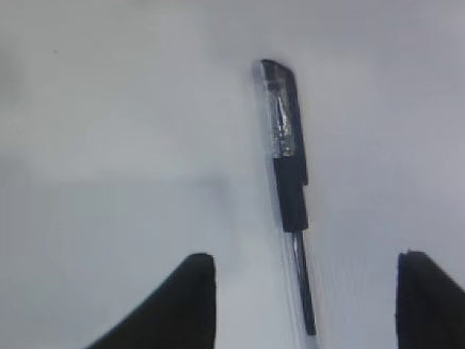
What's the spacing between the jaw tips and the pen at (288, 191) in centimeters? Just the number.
8.2

